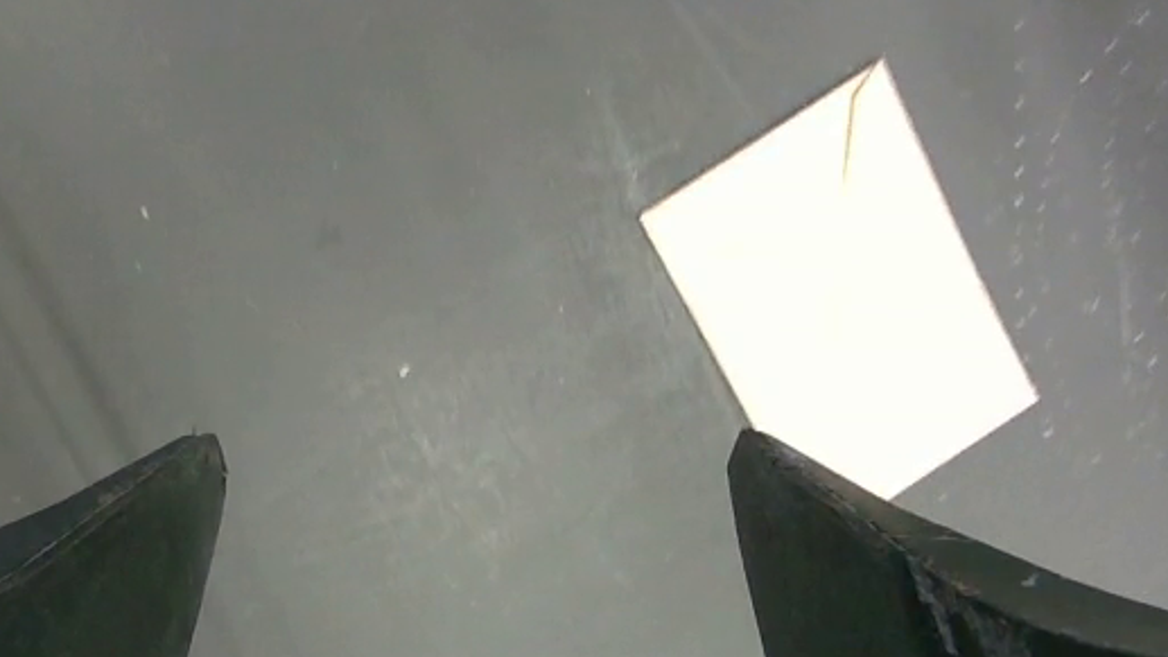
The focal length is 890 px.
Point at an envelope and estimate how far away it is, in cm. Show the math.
Position in the image: (812, 251)
Edges: (722, 367), (960, 238)
Size in pixels = √((960 − 722)² + (367 − 238)²) = 271 px
True size ≈ 11.3 cm
Depth = focal length × true size / size in pixels = 890 × 11.3 / 271 = 37.1 cm
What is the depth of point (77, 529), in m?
0.098
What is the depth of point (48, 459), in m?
0.313
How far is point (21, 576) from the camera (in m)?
0.085
